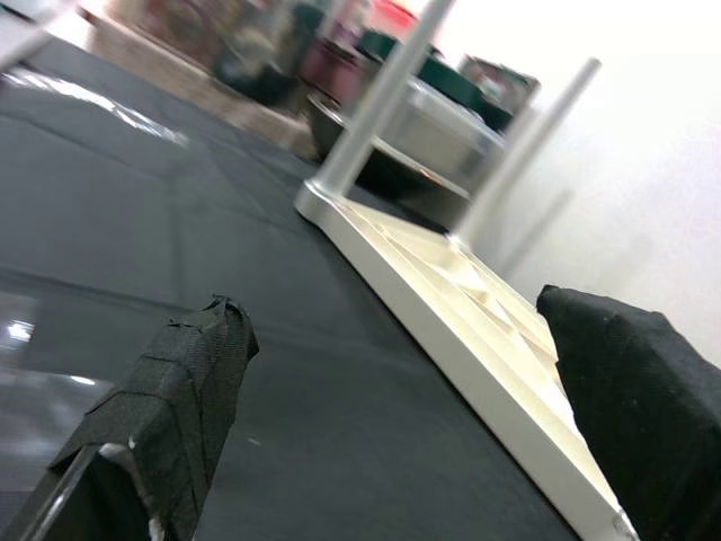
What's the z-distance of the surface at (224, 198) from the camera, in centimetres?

47.4 cm

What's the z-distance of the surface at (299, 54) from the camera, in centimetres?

110.4 cm

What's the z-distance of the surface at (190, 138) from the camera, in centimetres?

57.8 cm

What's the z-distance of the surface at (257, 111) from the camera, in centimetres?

109.8 cm

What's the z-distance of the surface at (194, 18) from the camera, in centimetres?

96.7 cm

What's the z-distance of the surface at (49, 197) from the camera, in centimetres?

29.9 cm

